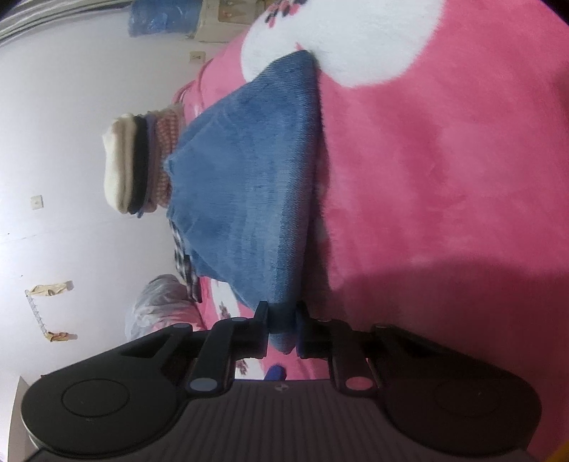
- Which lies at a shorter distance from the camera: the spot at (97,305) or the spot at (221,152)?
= spot at (221,152)
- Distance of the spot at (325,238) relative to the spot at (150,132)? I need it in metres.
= 0.522
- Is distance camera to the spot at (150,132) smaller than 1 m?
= yes
